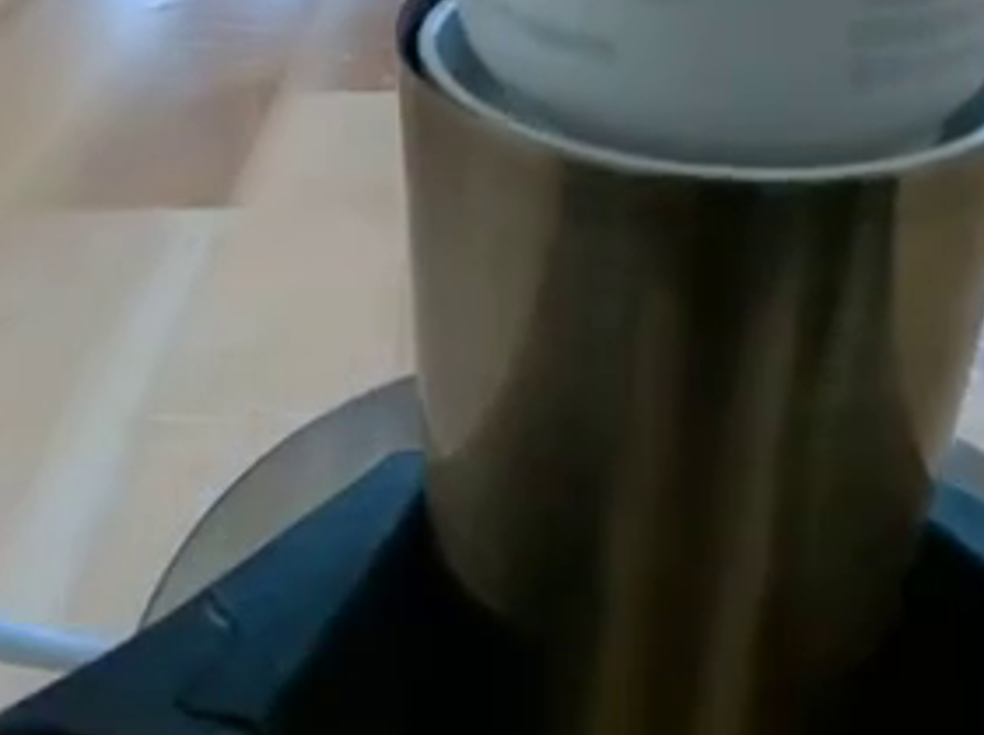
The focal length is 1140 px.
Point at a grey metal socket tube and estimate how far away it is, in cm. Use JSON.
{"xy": [698, 330], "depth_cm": 6.3}
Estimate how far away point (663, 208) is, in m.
0.059
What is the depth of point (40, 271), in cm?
20.9
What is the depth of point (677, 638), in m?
0.078
